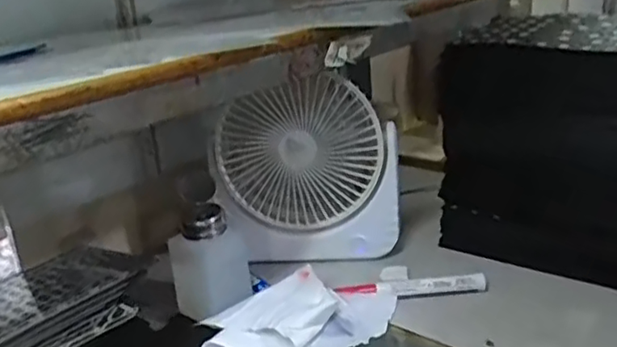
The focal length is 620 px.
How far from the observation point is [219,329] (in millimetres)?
527

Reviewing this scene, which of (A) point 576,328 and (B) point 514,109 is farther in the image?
(B) point 514,109

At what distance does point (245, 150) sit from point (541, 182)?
0.295 meters

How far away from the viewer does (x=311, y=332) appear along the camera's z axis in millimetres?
511

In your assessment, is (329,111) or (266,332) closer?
(266,332)

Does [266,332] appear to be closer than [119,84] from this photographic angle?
No

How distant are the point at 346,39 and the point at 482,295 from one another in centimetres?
26.1

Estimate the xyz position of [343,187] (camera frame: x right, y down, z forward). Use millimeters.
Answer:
(36, 14, 631)

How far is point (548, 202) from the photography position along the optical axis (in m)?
0.597

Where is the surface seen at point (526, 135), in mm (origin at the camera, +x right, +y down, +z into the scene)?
(210, -36, 596)

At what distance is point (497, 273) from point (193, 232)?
1.002 feet

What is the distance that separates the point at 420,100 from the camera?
1077mm

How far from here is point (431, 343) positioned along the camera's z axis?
516mm

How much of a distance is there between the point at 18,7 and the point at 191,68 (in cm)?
31.1

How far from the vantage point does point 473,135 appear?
0.630 metres

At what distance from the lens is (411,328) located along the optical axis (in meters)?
0.535

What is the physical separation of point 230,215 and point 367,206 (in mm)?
144

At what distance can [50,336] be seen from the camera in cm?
38.9

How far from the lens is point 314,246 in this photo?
655 mm

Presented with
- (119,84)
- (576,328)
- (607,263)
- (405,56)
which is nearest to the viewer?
(119,84)

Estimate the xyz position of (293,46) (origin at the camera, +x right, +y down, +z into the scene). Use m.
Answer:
(-0.011, -0.093, 0.453)

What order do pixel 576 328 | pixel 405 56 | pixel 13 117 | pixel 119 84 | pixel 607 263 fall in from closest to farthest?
pixel 13 117, pixel 119 84, pixel 576 328, pixel 607 263, pixel 405 56

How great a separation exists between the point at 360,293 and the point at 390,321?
42mm
